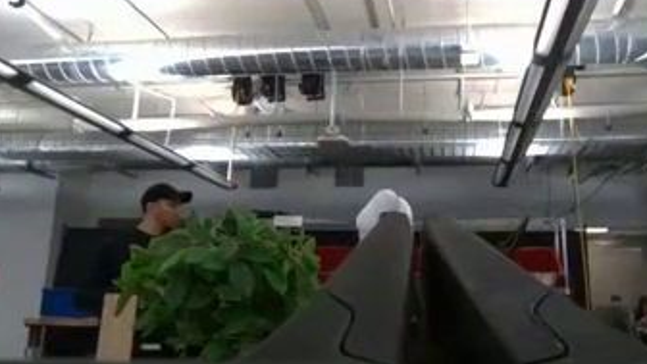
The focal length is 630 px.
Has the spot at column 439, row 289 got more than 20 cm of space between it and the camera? Nope.
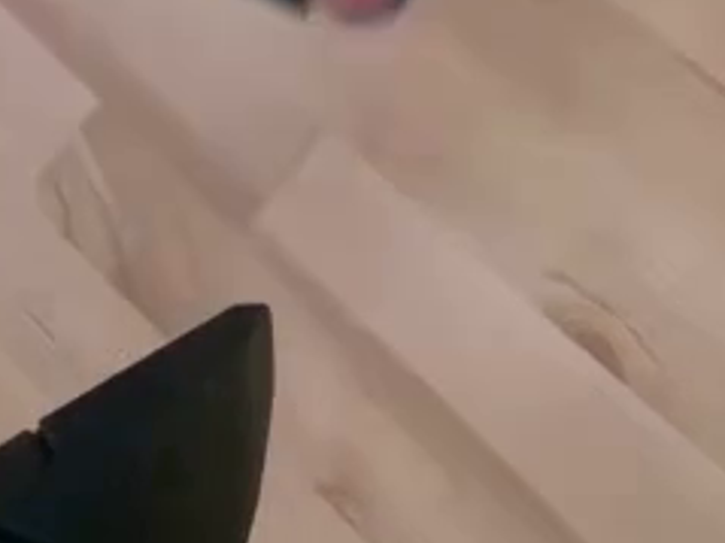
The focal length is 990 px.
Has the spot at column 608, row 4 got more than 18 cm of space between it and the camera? Yep.
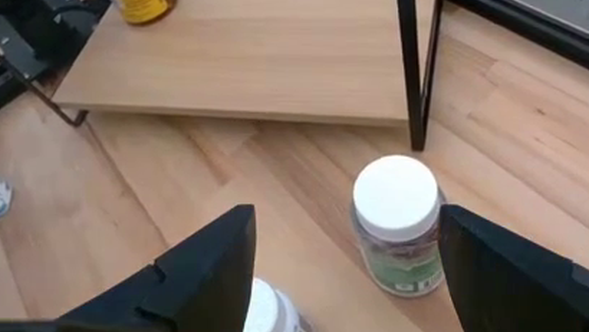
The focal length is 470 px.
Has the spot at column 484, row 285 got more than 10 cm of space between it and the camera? Nope.
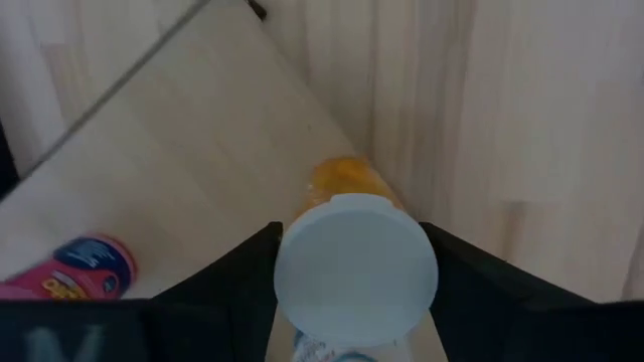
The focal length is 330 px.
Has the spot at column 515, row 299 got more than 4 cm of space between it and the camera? Yep.
